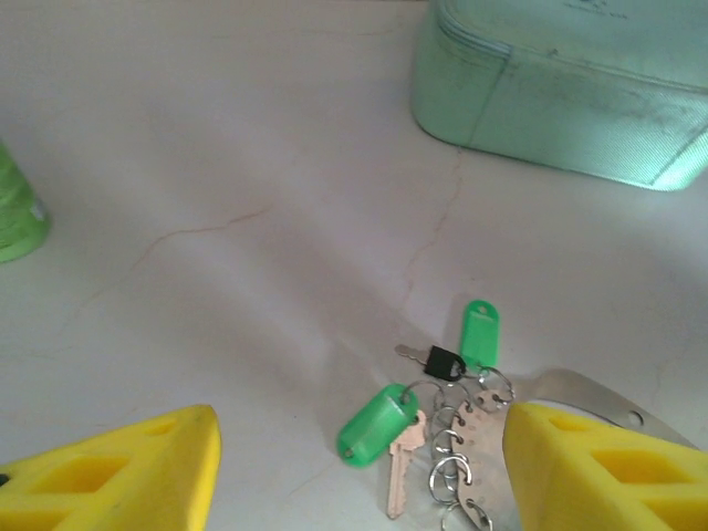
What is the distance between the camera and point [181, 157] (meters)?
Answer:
It's 0.31 m away.
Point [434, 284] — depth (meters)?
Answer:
About 0.28 m from the camera.
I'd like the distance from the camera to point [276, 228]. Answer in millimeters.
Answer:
285 mm from the camera.
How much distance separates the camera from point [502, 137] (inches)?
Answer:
I'd estimate 13 in.
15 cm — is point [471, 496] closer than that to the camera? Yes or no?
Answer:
no
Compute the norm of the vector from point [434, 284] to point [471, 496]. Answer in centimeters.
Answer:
Roughly 12 cm.
